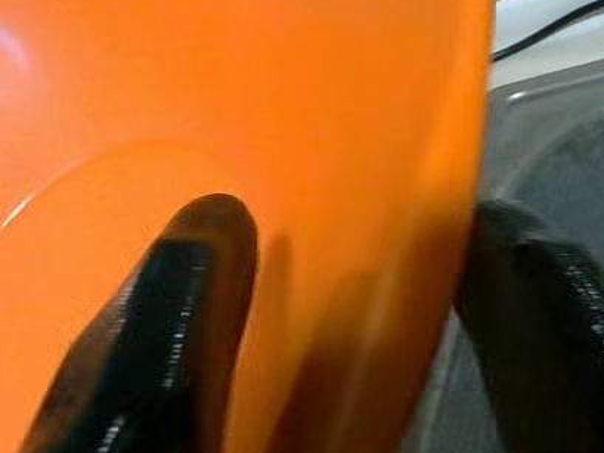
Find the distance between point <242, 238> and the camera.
93mm
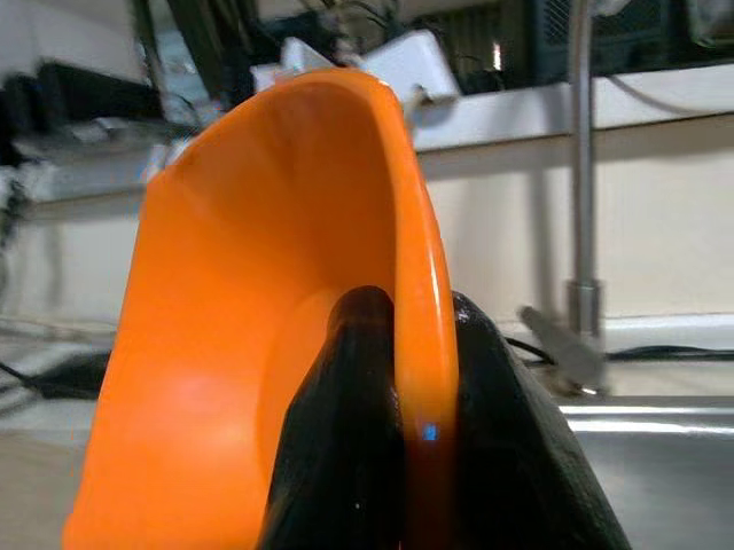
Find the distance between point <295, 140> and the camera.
128mm
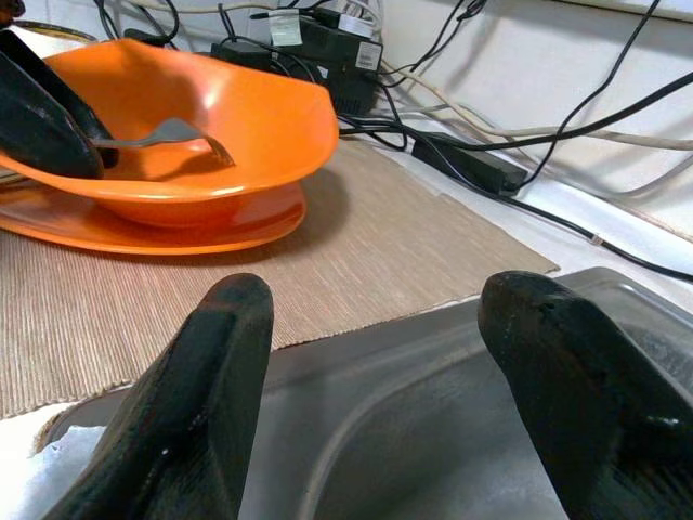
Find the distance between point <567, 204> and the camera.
470mm
